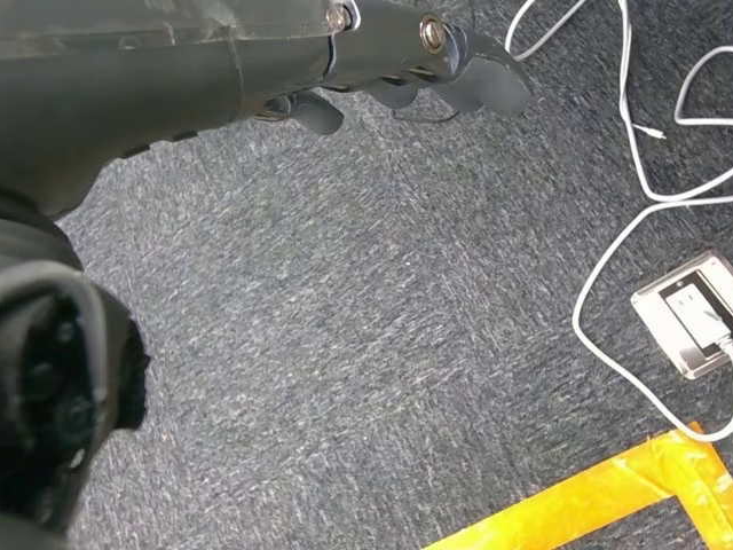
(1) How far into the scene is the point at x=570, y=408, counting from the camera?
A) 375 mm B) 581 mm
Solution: B
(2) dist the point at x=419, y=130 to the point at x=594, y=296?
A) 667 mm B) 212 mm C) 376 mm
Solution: C
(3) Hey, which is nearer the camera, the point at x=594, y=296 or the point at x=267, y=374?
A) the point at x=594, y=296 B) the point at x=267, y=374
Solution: A
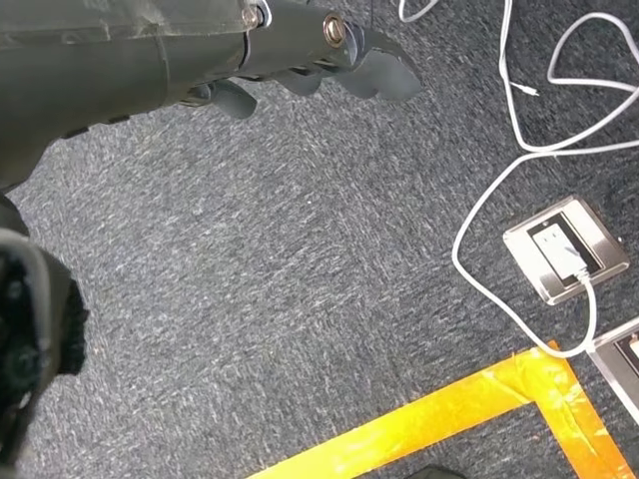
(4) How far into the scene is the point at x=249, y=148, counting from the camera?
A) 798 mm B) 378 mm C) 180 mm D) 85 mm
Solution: A
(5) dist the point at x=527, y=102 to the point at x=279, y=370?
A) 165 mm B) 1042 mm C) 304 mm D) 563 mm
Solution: D
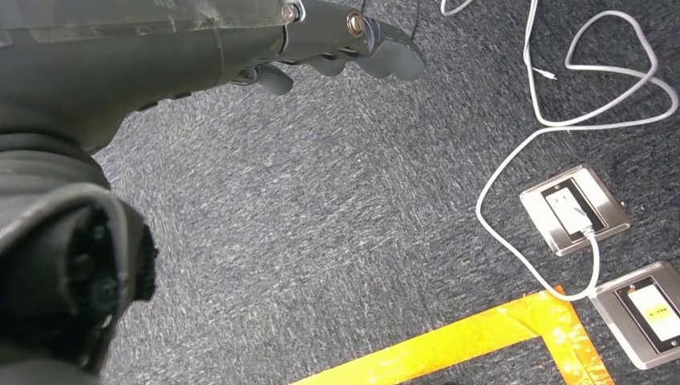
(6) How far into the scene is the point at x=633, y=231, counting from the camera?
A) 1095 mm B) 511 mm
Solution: B
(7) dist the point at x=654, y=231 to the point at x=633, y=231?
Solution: 24 mm
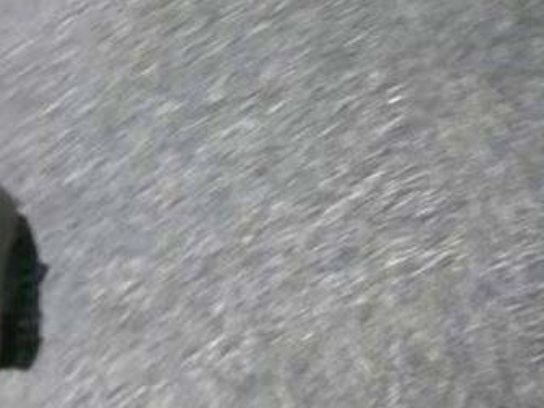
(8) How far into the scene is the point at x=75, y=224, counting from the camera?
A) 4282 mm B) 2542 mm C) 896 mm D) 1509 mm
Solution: C
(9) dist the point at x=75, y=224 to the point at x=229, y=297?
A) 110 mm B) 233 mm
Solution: B
